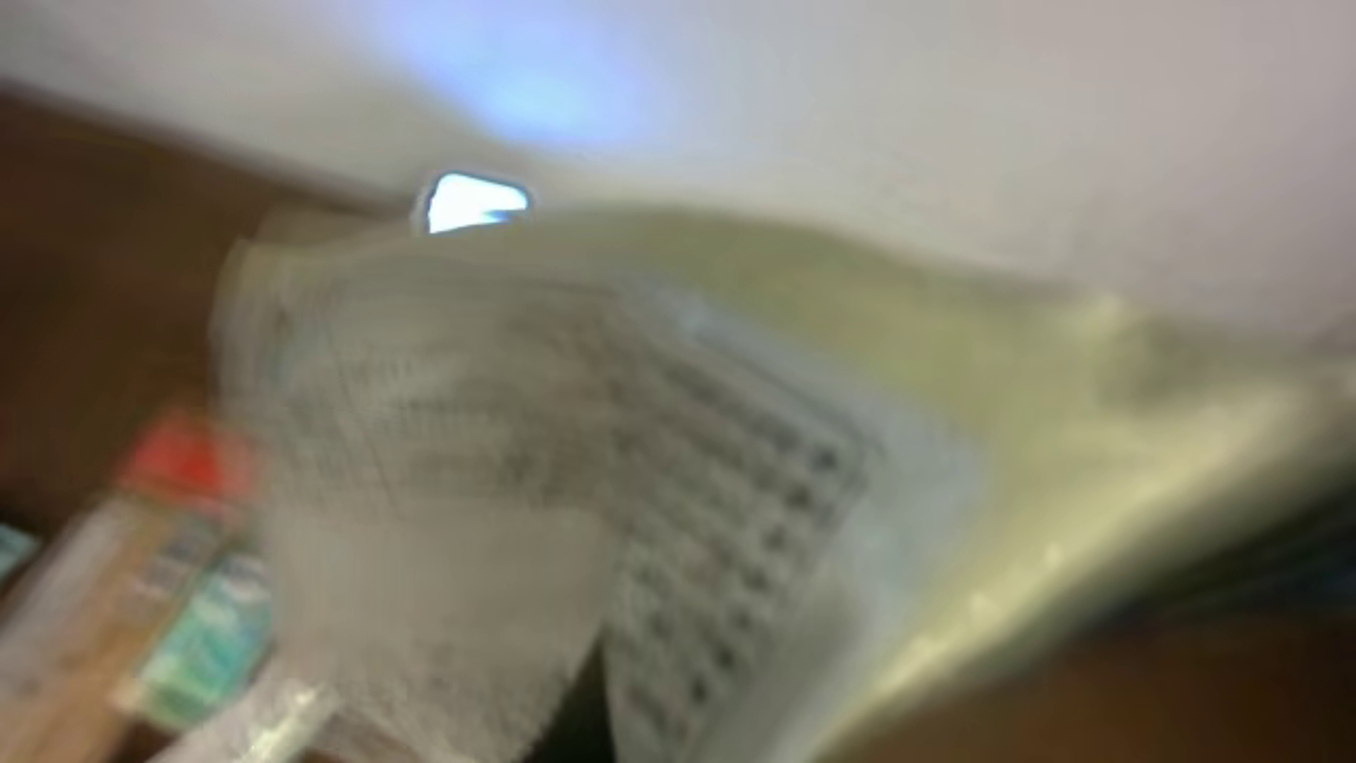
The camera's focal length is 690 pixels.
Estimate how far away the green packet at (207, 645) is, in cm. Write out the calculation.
Actual size ~ 5.4 cm
Endpoints: (174, 621), (250, 675)
Size in pixels = sqrt((250 - 174)**2 + (675 - 621)**2) = 93 px
Distance = focal length * actual size / size in pixels = 690 * 5.4 / 93 = 40.1 cm
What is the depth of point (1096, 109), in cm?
37.5
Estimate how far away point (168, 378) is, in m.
0.477
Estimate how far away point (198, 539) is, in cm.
39.8
